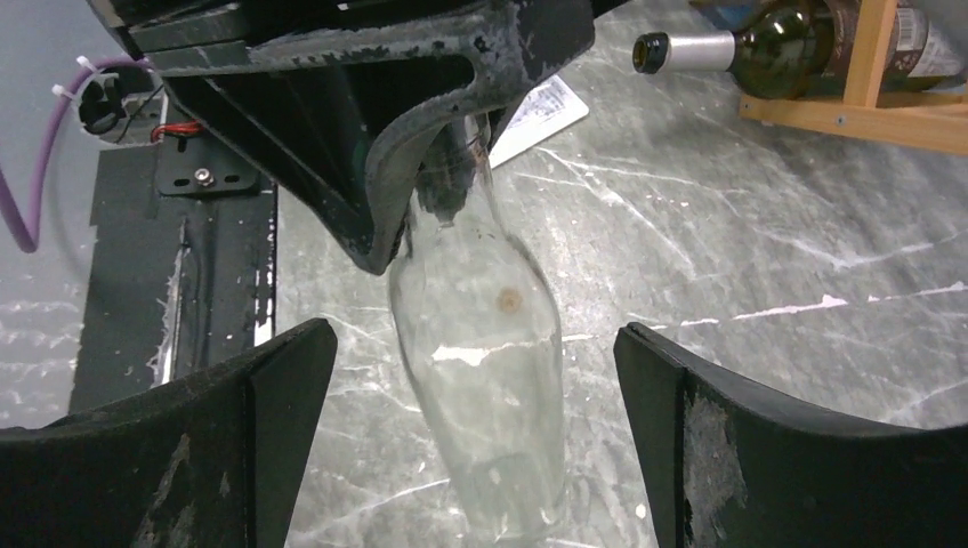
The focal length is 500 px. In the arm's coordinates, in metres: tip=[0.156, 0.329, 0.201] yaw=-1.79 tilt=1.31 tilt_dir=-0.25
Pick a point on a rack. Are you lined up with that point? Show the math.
Rack: pixel (919, 120)
Spot straight below the gripper: (473, 333)
Error right in the image ≈ 0.272 m
Error up in the image ≈ 0.163 m
Image right, in the arm's axes = (cos(yaw), sin(yaw)) = (cos(-1.79), sin(-1.79)) = (-0.217, -0.976)
Image up, in the arm's axes = (-sin(yaw), cos(yaw)) = (0.976, -0.217)
Move = error right × image right + error up × image up = 0.272 × (-0.217, -0.976) + 0.163 × (0.976, -0.217) = (0.100, -0.301) m
New position = tip + move = (0.156, 0.329) + (0.100, -0.301) = (0.256, 0.028) m
Length of the move = √(0.100² + (-0.301)²) = 0.317 m
Lined up (within 0.02 m)? 0.317 ≥ 0.02, so no
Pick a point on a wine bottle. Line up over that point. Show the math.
Wine bottle: pixel (784, 56)
Spot straight below the gripper: (473, 333)
Error right in the image ≈ 0.234 m
Error up in the image ≈ 0.253 m
Image right, in the arm's axes = (cos(yaw), sin(yaw)) = (cos(-1.79), sin(-1.79)) = (-0.217, -0.976)
Image up, in the arm's axes = (-sin(yaw), cos(yaw)) = (0.976, -0.217)
Move = error right × image right + error up × image up = 0.234 × (-0.217, -0.976) + 0.253 × (0.976, -0.217) = (0.196, -0.283) m
New position = tip + move = (0.156, 0.329) + (0.196, -0.283) = (0.352, 0.046) m
Length of the move = √(0.196² + (-0.283)²) = 0.344 m
Lined up to begin with (within 0.02 m)? 0.344 ≥ 0.02, so no
